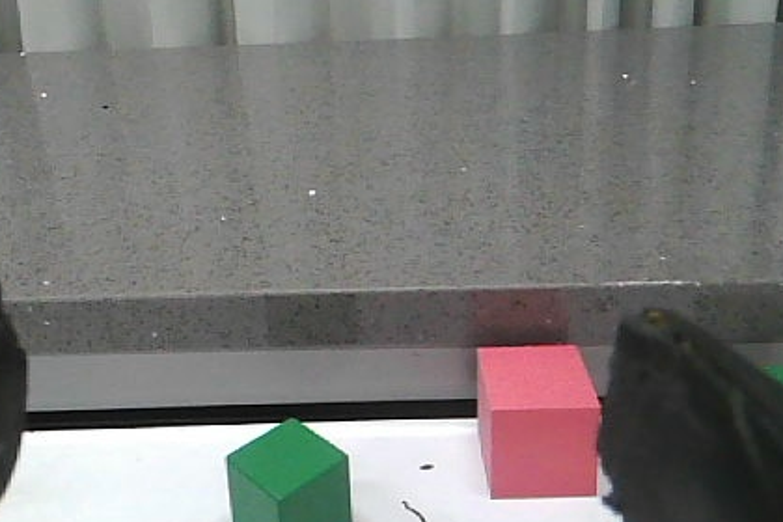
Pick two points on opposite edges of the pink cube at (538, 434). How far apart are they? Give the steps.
Physical size ≈ 8.4 cm
Opposite edges: (538, 345), (538, 496)
Size in the image = 496 - 345 = 151 px
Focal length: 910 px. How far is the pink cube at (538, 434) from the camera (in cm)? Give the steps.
Depth = focal length · physical size / size in the image = 910 · 8.4 / 151 = 50.6 cm
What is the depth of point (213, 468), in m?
0.556
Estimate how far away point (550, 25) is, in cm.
118.1
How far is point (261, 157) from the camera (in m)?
0.785
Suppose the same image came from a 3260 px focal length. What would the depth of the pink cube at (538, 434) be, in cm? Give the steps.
Depth = focal length · physical size / size in the image = 3260 · 8.4 / 151 = 181.4 cm
